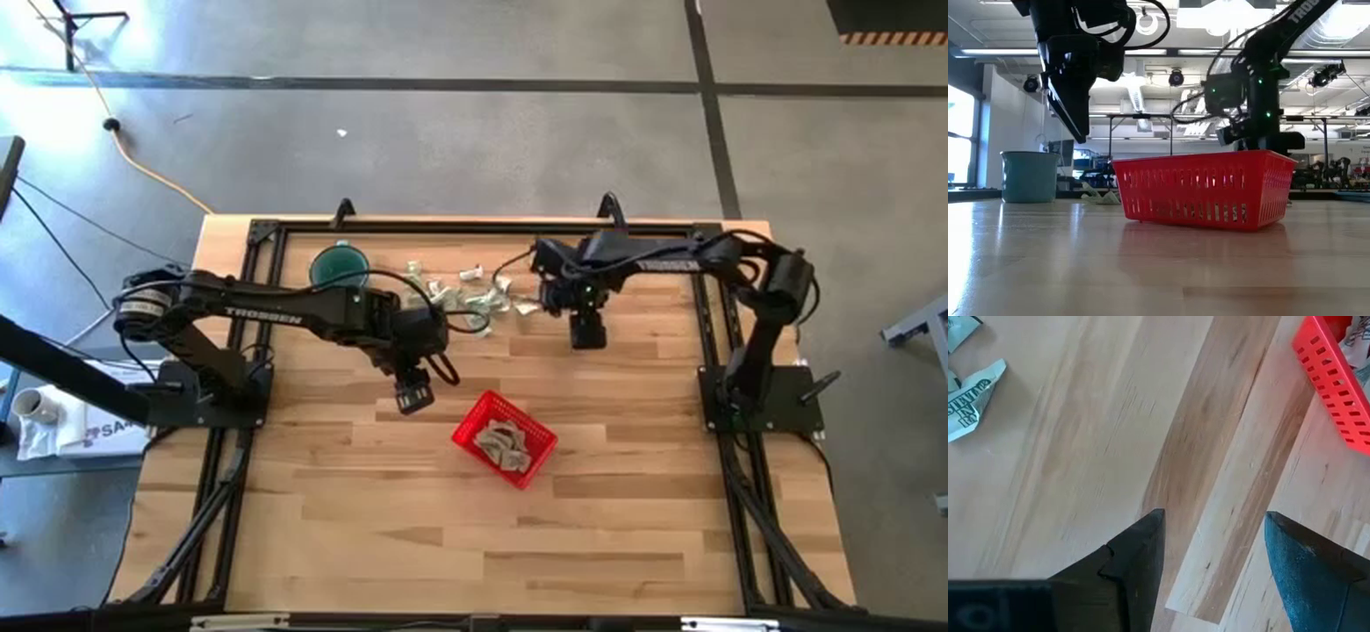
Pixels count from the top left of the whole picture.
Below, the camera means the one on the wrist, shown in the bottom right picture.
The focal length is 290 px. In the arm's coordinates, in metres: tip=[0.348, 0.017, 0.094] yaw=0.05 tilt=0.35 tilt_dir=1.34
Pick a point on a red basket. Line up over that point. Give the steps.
Red basket: at (1367, 413)
Where the gripper would land: (1195, 501)
Error right in the image ≈ 0.090 m
Error up in the image ≈ 0.053 m
Image right, in the arm's axes = (cos(yaw), sin(yaw)) = (cos(0.05), sin(0.05)) = (0.999, 0.050)
Image up, in the arm's axes = (-sin(yaw), cos(yaw)) = (-0.050, 0.999)
Move = error right × image right + error up × image up = 0.090 × (0.999, 0.050) + 0.053 × (-0.050, 0.999) = (0.087, 0.057) m
Goal = tip + move = (0.348, 0.017) + (0.087, 0.057) = (0.435, 0.074) m
Distance to move = √(0.087² + 0.057²) = 0.104 m
Already lined up (within 0.02 m)? 0.104 ≥ 0.02, so no
